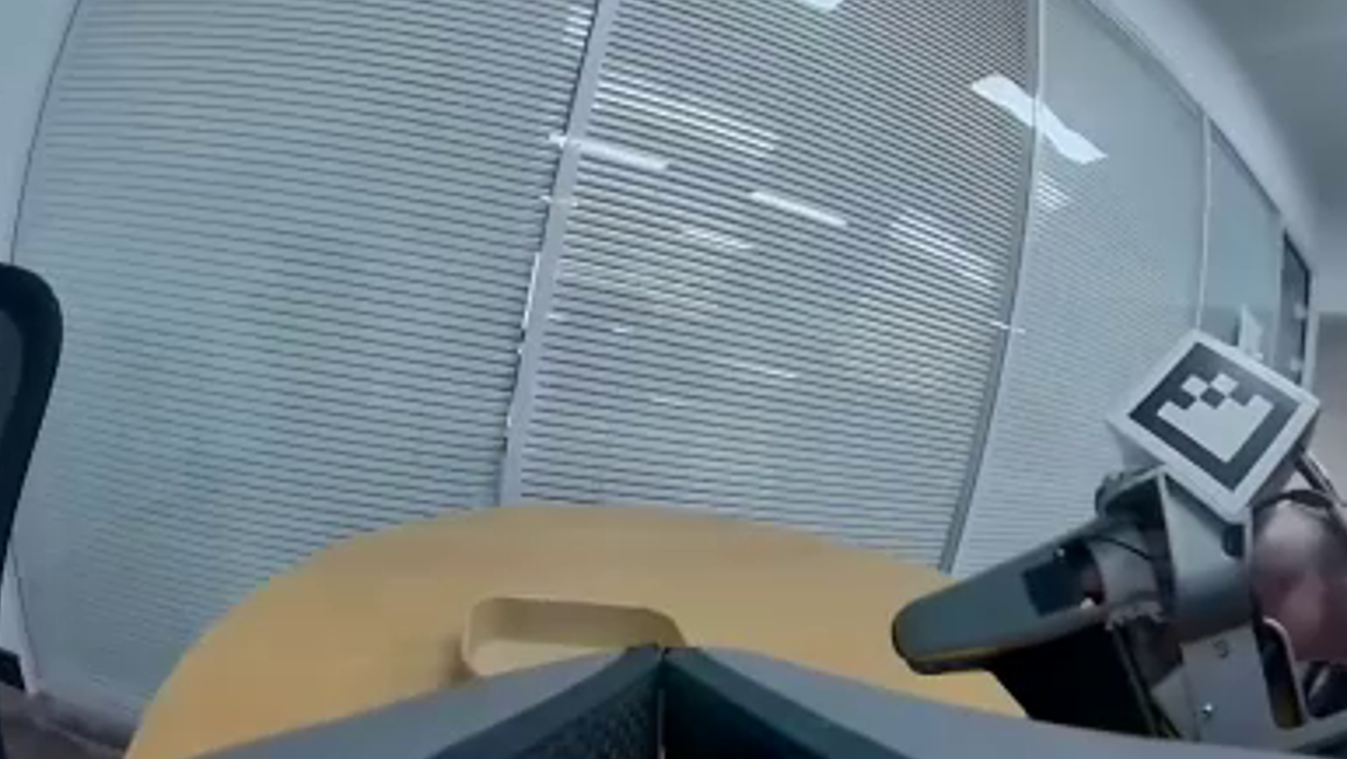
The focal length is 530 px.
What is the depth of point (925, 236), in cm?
119.7
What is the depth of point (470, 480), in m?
0.983
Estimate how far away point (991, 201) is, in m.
1.247
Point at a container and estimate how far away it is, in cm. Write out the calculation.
Position in the image: (572, 638)
Endpoints: (463, 639), (657, 610)
Size in the image = √((657 − 463)² + (639 − 610)²) = 196 px
Real size ≈ 17.6 cm
Distance from the camera = focal length × real size / size in the image = 530 × 17.6 / 196 = 47.6 cm
